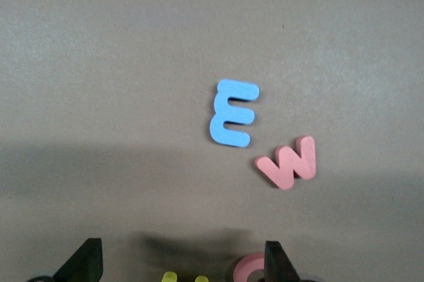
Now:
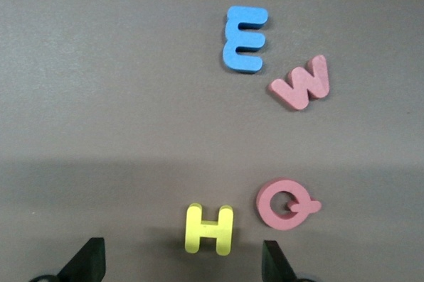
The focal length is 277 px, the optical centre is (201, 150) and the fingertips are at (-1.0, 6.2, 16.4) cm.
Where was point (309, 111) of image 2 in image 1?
[294, 190]
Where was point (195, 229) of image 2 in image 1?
out of view
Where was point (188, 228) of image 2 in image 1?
out of view
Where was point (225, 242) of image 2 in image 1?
out of view
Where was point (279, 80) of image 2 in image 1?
[265, 158]
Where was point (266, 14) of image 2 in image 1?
[257, 91]
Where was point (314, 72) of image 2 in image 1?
[301, 153]
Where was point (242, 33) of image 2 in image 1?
[231, 108]
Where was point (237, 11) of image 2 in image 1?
[228, 85]
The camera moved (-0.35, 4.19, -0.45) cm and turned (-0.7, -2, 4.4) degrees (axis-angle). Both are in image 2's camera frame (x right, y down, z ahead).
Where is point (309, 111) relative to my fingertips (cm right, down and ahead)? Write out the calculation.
In image 1: (294, 190)
Lens distortion: small
Corrected for the turn = (294, 190) rotated by (0.7, 2, -4.4) degrees = (307, 179)
Shift in y = 179 − 111 = 68 px
Pixels from centre = 179 − 150 = 29 px
Depth = (focal length × move down − pixels from centre × move ahead) / shift = (277 × 4.19 − 29 × (-0.45)) / 68 = (1160.63 − (-13.05)) / 68 = 1173.68 / 68 = 17.3 cm
Right of the camera = (x − centre x) × depth / focal length = (309 − 201) × 17.3 / 277 = 6.7 cm
Down from the camera = (y − centre y) × depth / focal length = (111 − 150) × 17.3 / 277 = -2.4 cm
From the fingertips = (right, down, depth) − fingertips = (6.7, -2.4, 17.3) − (-1.0, 6.2, 16.4) = (7.7, -8.6, 0.9) cm
Between the fingers? no
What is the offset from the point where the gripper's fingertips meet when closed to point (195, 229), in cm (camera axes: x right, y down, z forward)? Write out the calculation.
In image 1: out of view, so can't triangulate
Depth by eye ≈ 17.5 cm
Right of the camera = (x − centre x) × depth / focal length = (195 − 201) × 17.5 / 277 = -0.4 cm
Down from the camera = (y − centre y) × depth / focal length = (229 − 150) × 17.5 / 277 = 5.0 cm
From the fingertips = (right, down, depth) − fingertips = (-0.4, 5.0, 17.5) − (-1.0, 6.2, 16.4) = (0.6, -1.2, 1.1) cm
Between the fingers? maybe
